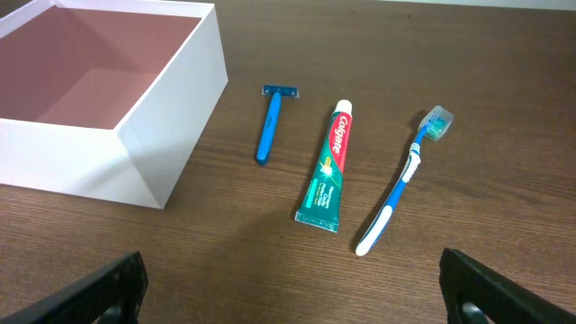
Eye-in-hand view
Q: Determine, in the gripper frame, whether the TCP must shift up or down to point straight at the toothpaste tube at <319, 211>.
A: down
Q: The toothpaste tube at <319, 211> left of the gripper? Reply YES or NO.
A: NO
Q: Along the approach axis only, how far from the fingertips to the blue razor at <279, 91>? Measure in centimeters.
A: 27.1 cm
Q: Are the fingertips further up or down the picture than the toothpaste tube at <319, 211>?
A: down
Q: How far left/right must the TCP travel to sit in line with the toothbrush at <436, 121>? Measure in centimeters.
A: right 15.3 cm
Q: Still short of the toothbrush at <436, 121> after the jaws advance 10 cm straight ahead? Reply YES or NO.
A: YES
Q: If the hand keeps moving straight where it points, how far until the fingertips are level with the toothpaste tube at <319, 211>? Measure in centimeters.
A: 12.5 cm
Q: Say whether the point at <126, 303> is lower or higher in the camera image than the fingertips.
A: lower
